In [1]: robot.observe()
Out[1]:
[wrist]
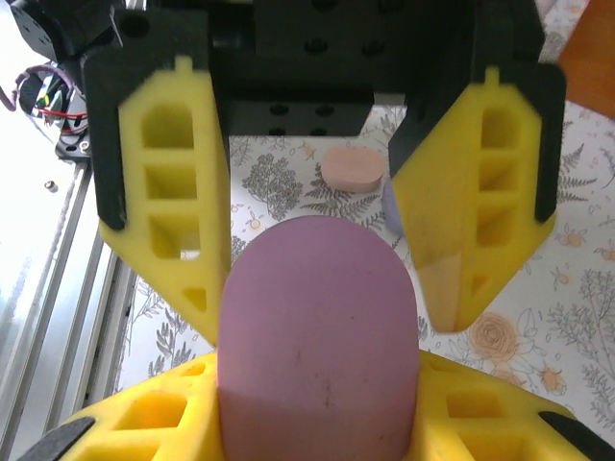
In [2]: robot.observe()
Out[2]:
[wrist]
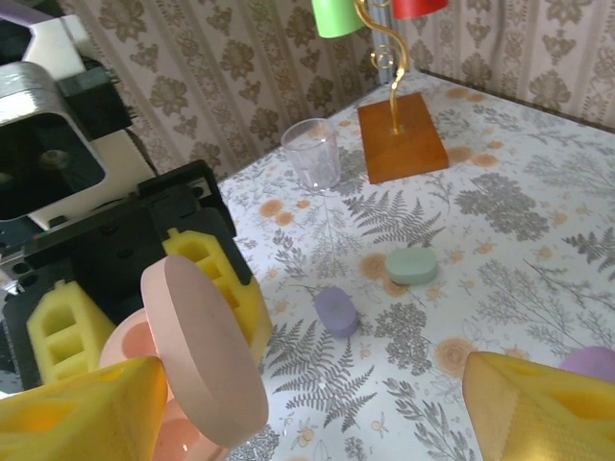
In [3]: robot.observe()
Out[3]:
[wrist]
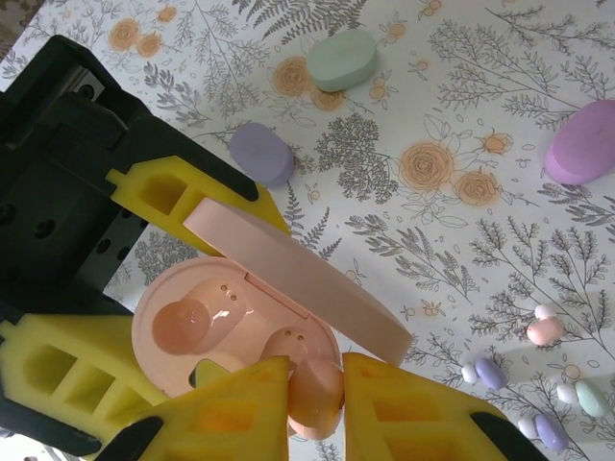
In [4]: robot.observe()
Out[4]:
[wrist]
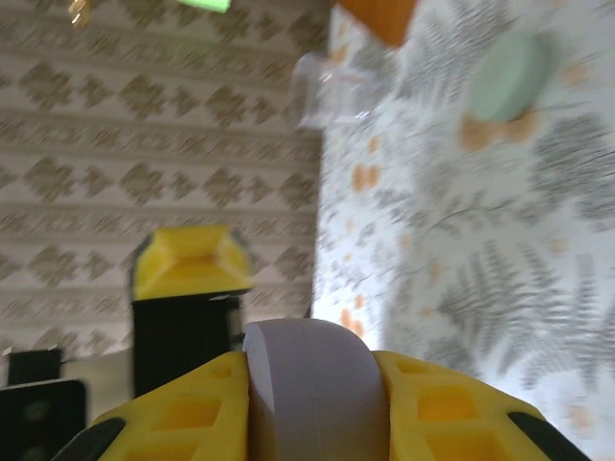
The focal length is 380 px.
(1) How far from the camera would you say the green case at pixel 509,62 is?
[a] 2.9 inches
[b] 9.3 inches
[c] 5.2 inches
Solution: [b] 9.3 inches
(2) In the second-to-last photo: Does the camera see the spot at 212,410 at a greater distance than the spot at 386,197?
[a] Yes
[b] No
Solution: [b] No
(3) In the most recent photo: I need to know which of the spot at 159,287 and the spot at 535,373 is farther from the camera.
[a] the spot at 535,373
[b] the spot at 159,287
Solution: [a] the spot at 535,373
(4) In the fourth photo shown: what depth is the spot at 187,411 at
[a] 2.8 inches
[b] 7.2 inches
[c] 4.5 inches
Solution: [a] 2.8 inches
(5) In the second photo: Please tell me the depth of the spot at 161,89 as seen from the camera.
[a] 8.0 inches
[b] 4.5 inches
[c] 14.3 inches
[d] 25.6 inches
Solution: [d] 25.6 inches
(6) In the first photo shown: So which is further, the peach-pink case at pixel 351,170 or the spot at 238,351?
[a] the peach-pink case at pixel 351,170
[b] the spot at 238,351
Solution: [a] the peach-pink case at pixel 351,170
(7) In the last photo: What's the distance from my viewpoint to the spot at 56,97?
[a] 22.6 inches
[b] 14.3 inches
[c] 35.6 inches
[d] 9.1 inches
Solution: [a] 22.6 inches
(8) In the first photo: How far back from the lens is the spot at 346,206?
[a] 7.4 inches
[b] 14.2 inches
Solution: [b] 14.2 inches
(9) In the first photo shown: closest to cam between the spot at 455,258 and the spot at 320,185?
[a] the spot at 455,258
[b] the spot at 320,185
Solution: [a] the spot at 455,258
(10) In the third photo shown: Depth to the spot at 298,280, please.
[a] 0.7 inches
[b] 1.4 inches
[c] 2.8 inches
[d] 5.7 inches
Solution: [c] 2.8 inches
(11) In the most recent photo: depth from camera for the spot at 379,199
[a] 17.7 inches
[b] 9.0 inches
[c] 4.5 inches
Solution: [a] 17.7 inches
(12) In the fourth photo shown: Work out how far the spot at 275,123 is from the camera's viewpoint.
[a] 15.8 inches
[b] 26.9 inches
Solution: [b] 26.9 inches
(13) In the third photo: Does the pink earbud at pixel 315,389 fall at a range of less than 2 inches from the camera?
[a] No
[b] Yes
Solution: [a] No
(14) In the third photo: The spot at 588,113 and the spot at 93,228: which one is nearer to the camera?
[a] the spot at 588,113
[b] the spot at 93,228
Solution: [b] the spot at 93,228
